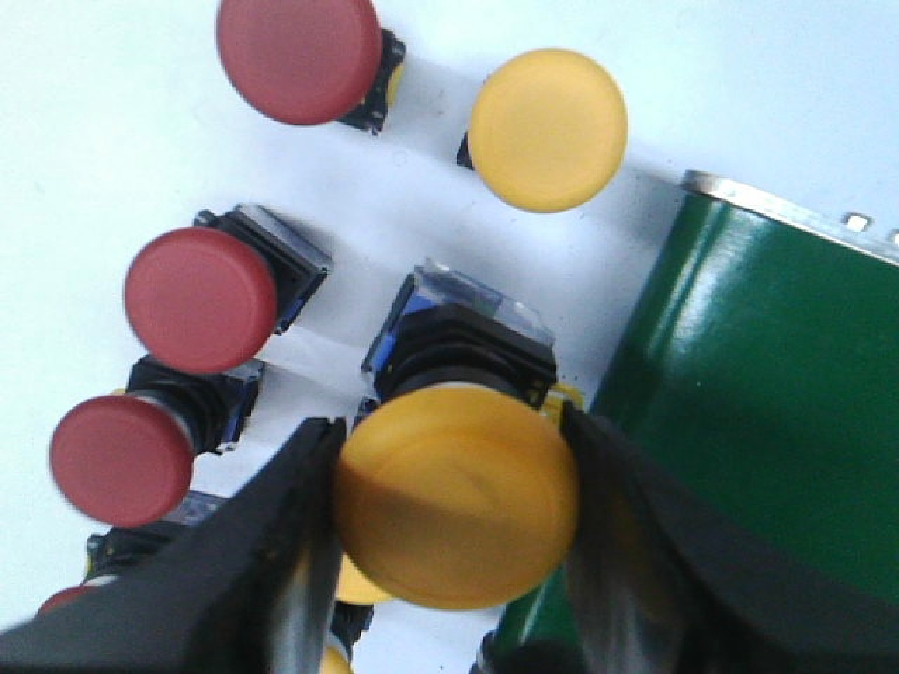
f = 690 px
Edge to edge, how wide is the red round cap at (201, 294)?
3.8 cm
Can you tell whether the red button at (120, 452) is broader than 2 cm? Answer yes or no.
yes
Can you estimate how wide the yellow button at (548, 127) actually is?
3.8 cm
